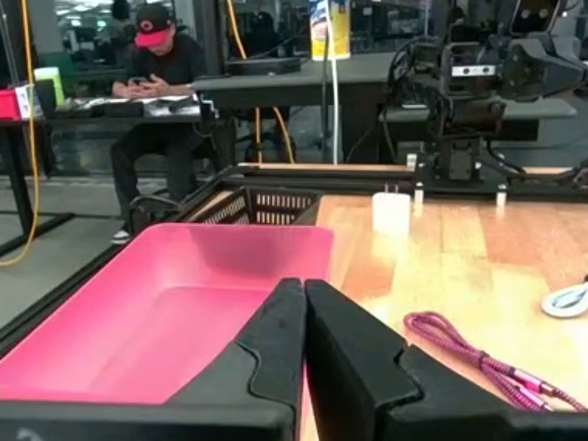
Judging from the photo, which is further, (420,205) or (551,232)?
(420,205)

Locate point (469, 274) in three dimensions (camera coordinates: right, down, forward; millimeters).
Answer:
(177, 55, 529)

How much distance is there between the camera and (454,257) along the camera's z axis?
1.856ft

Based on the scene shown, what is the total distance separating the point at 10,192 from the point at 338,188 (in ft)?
11.536

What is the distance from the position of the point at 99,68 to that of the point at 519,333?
3567 millimetres

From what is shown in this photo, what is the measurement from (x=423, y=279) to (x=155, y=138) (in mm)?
1916

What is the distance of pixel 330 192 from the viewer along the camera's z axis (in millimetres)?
786

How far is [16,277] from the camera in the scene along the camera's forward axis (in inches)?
91.61

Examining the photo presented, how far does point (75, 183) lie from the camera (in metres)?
3.758

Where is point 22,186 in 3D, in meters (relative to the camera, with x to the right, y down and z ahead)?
(-1.492, -0.187, 2.609)

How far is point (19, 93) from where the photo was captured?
2.102 m

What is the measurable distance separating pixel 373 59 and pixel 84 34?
2895mm

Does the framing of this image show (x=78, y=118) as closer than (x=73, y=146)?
Yes

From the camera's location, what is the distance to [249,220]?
661mm

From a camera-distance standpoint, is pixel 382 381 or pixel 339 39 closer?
pixel 382 381

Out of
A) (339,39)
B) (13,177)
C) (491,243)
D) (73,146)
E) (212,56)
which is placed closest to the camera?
(491,243)

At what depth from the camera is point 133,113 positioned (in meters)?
2.025

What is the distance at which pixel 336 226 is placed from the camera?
0.662 m

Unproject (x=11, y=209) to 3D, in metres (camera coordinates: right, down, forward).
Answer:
(-1.931, -0.073, 3.241)

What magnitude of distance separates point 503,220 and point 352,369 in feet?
2.117

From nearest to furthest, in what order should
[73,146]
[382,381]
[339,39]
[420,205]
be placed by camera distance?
[382,381] < [420,205] < [339,39] < [73,146]

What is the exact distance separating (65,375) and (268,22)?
117.13 inches

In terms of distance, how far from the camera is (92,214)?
309.6 centimetres
